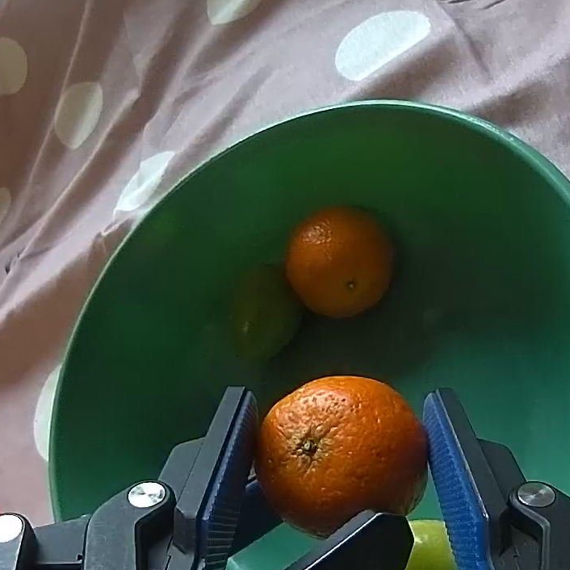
gripper opening for the green lime-like fruit seen at (265, 304)	32 mm
more distant: the green bowl seen at (507, 304) or the green lime-like fruit seen at (265, 304)	The green lime-like fruit
